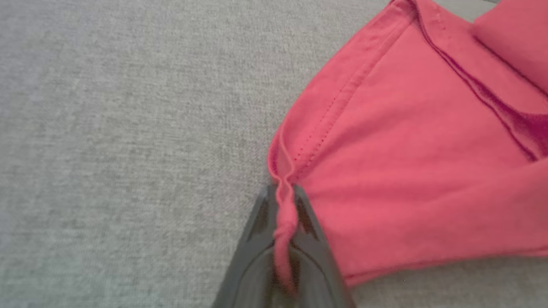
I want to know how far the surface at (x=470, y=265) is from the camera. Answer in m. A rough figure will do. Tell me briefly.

Measured from the camera, the surface at (x=470, y=265) is 0.10 m away.

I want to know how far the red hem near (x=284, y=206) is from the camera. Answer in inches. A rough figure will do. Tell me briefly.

Along the camera's viewing axis, the red hem near (x=284, y=206) is 4 in out.

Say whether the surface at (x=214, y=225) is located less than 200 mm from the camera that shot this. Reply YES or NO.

YES

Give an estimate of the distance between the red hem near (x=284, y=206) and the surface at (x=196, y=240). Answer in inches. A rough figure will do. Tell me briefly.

The distance of the red hem near (x=284, y=206) from the surface at (x=196, y=240) is about 1 in.

